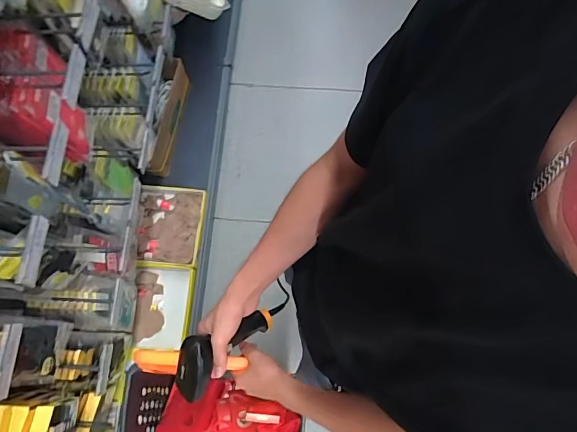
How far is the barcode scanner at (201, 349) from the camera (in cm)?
63.5
